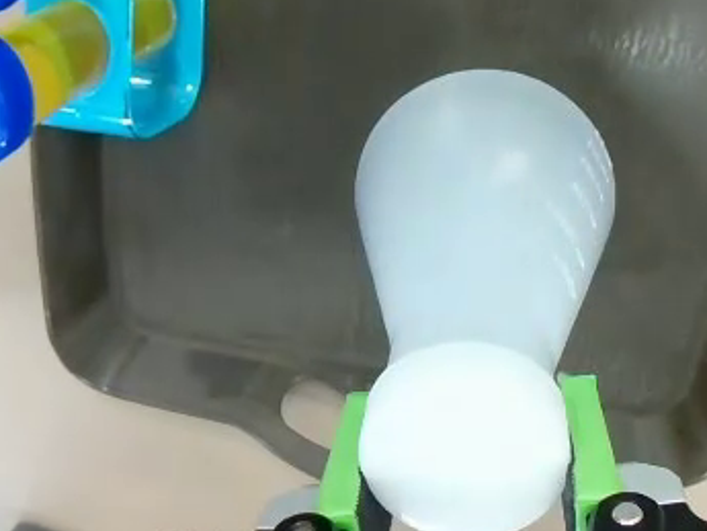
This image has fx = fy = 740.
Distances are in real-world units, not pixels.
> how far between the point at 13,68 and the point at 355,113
approximately 12.9 centimeters
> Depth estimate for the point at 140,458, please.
approximately 36.3 centimeters
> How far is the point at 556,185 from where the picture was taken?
approximately 19.3 centimeters
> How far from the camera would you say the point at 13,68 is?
approximately 16.3 centimeters
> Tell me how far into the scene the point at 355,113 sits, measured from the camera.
approximately 26.1 centimeters
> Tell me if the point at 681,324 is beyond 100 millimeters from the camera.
yes
